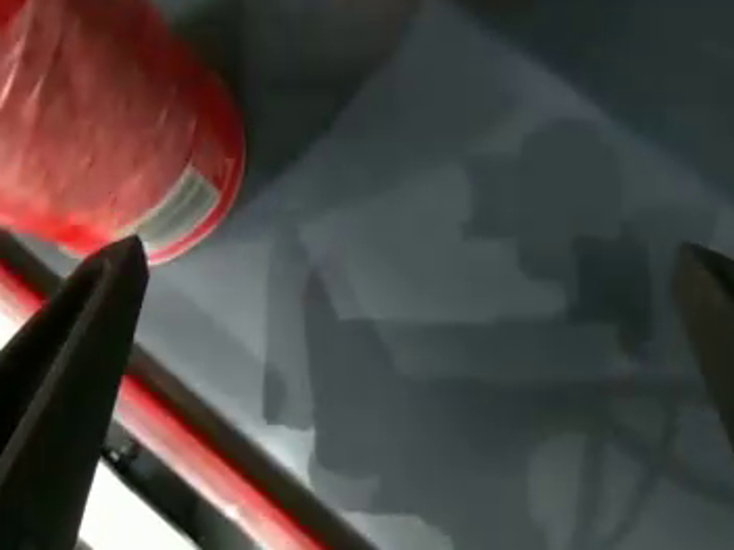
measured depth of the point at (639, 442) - 7.8 inches.
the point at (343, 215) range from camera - 8.3 inches.
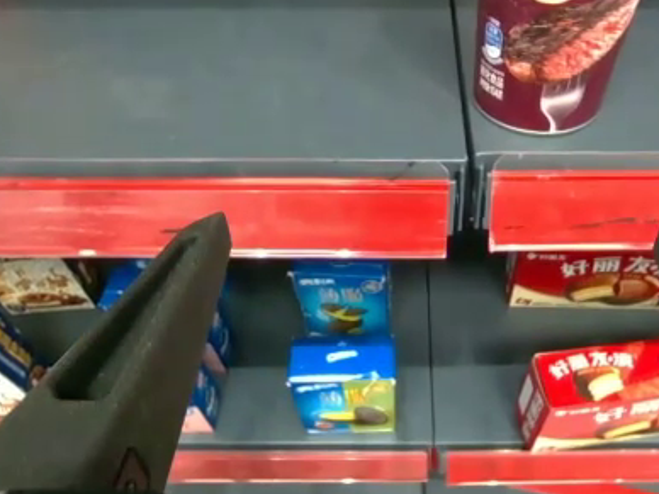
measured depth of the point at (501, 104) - 10.2 inches.
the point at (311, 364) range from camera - 19.6 inches.
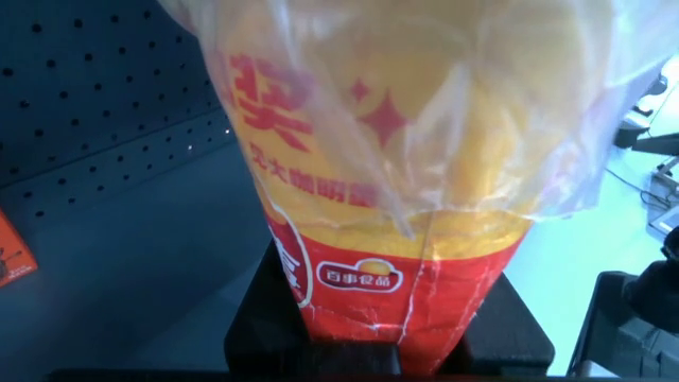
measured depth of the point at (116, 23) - 10.0 inches.
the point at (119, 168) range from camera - 12.9 inches.
